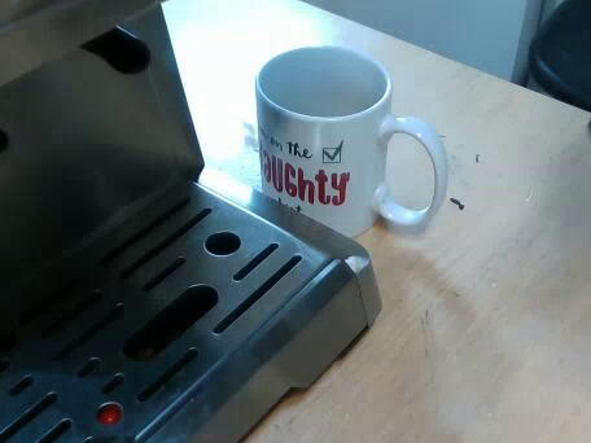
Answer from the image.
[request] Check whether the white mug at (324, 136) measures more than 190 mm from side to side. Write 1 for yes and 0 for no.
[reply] 0
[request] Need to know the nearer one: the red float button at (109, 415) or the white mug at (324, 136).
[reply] Looks like the red float button.
